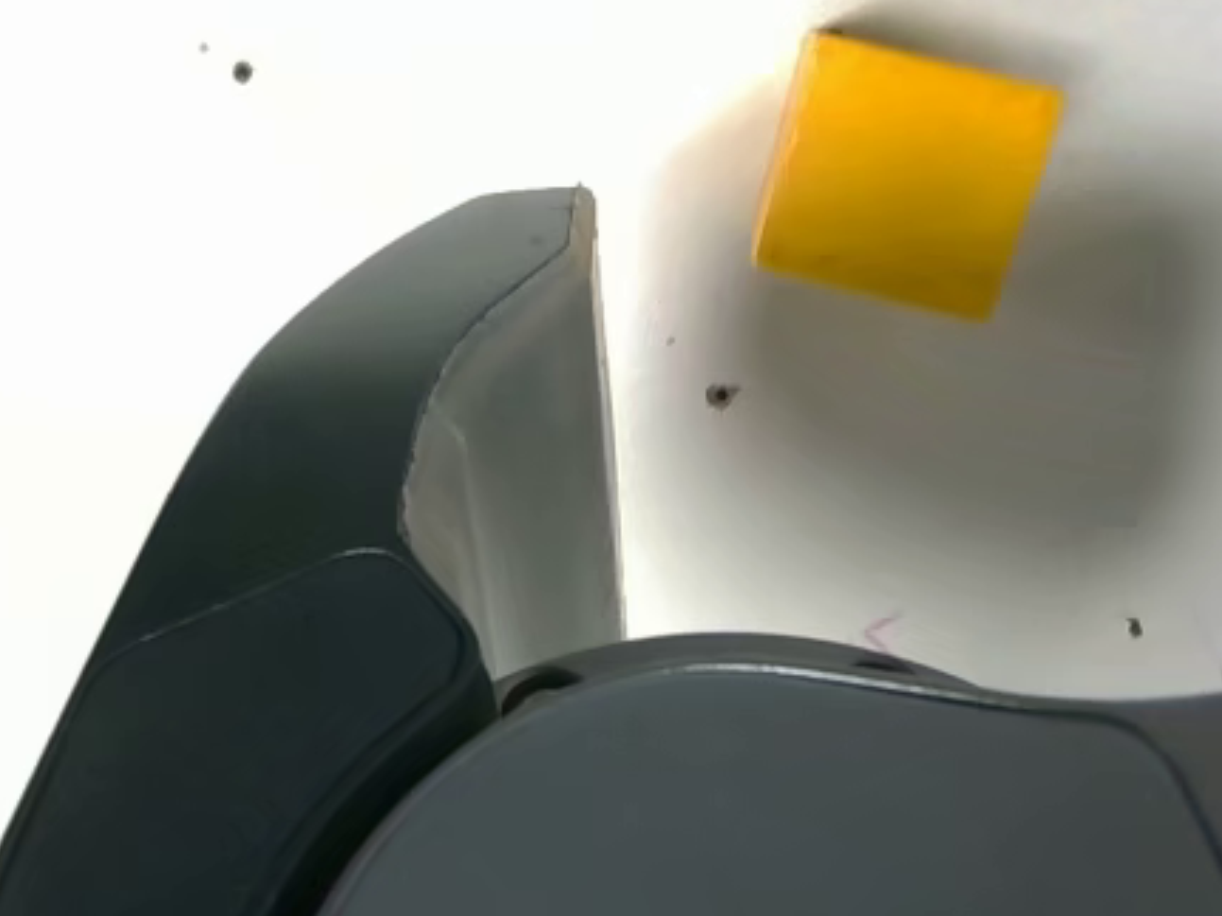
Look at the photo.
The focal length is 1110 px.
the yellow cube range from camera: 0.18 m.
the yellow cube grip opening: 0.04 m.
